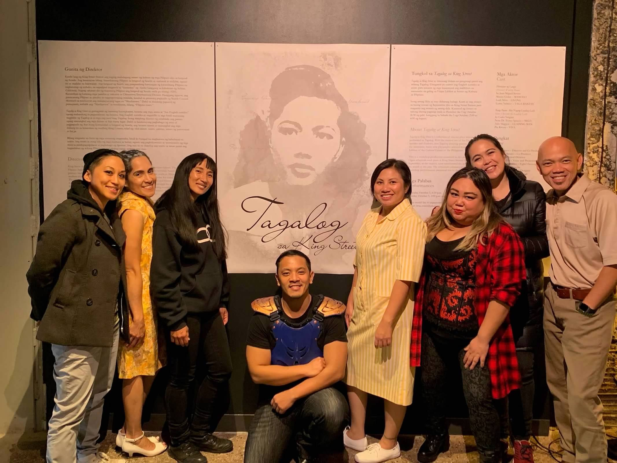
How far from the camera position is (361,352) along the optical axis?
90.5 inches

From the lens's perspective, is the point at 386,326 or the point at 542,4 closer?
the point at 386,326

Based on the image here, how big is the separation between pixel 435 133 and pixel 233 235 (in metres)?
1.40

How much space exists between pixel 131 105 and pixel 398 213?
1739 mm

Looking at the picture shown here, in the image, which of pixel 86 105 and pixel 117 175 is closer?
pixel 117 175

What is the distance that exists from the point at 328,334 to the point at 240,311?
29.2 inches

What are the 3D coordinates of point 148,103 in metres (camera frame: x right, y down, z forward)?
(-0.98, -0.78, 2.58)

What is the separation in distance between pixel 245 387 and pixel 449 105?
219cm

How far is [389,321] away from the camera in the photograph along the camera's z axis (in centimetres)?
215

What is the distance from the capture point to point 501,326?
204cm

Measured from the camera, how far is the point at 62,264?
6.32ft

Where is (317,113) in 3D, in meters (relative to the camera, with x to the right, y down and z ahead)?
(0.05, -0.72, 2.58)

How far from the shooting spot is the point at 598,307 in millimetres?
2057

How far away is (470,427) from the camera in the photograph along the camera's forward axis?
2.43 meters

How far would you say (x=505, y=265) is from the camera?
1939 mm

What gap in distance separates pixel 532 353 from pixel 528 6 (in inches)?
80.4

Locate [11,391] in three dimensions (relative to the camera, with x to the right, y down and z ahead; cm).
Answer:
(-190, 102, 270)

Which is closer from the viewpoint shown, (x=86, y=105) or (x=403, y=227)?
(x=403, y=227)

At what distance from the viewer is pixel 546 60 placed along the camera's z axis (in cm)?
255

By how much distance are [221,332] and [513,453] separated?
186cm

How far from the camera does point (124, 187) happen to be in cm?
230
